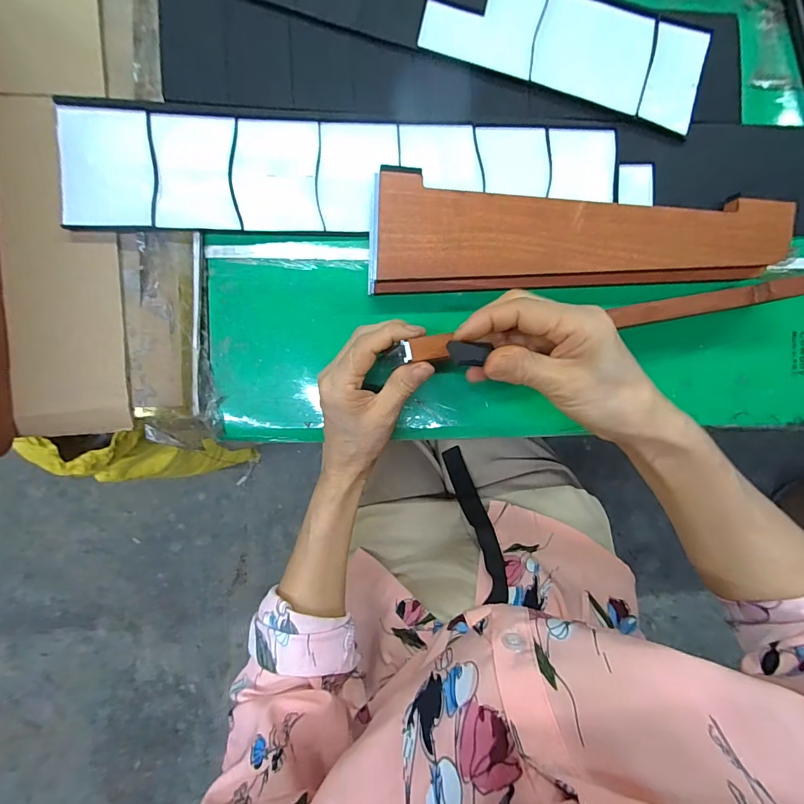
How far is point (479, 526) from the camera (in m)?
0.423
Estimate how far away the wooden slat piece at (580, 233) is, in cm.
34.0
